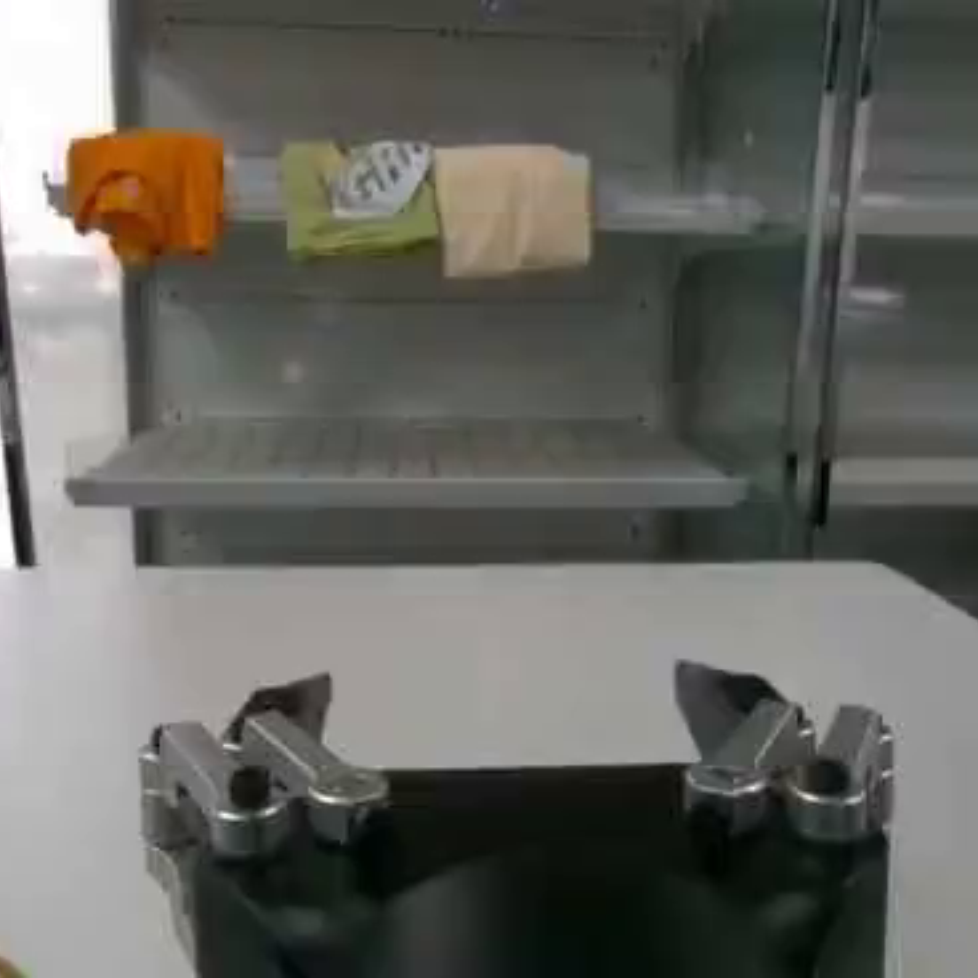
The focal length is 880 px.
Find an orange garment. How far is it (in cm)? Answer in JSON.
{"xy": [144, 192], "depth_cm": 105.2}
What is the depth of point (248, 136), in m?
1.440
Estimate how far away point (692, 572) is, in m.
0.646
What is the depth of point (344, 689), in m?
0.453
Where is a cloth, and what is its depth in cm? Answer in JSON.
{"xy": [511, 187], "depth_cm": 109.8}
